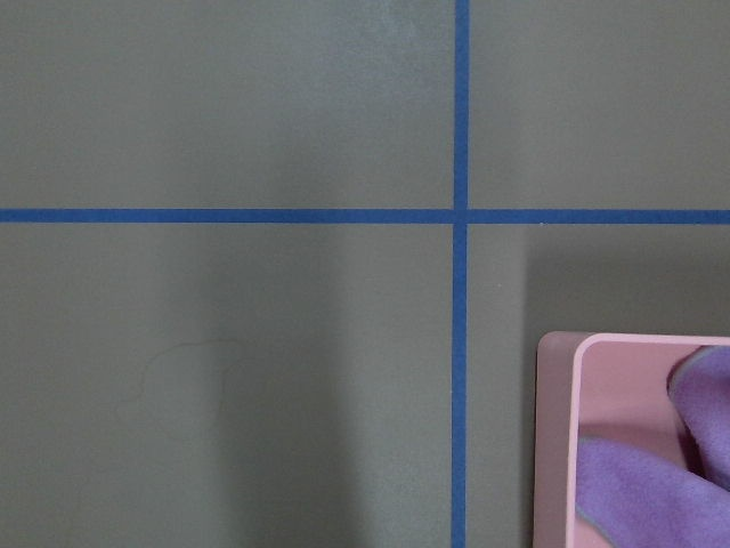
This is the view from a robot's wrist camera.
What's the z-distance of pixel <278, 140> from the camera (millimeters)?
381 mm
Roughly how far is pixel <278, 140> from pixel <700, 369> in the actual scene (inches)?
13.1 in
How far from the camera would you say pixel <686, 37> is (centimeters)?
36.7 cm
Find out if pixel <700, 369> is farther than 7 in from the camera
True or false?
true
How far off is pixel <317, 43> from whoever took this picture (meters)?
0.380 m
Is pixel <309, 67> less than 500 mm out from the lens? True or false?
true
